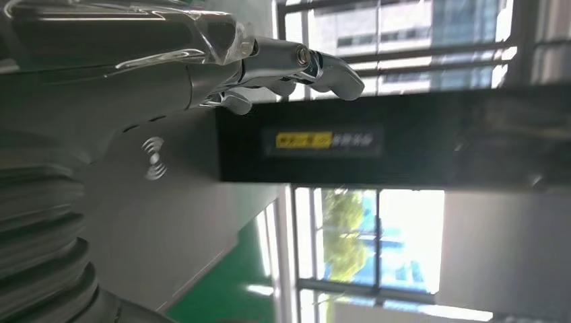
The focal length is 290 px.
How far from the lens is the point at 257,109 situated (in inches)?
18.24
